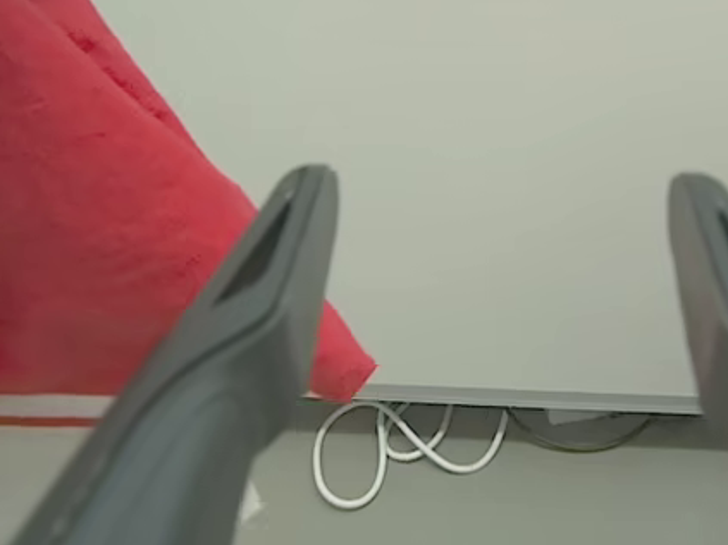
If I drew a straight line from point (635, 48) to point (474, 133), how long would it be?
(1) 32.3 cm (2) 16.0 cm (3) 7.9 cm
(2)
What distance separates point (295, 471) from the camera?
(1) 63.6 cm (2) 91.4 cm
(2)
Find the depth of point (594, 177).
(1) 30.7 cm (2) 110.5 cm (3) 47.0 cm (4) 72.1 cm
(4)
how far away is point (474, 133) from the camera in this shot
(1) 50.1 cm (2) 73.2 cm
(2)
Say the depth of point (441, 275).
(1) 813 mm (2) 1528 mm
(1)
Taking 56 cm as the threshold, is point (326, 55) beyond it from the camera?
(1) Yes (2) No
(1)
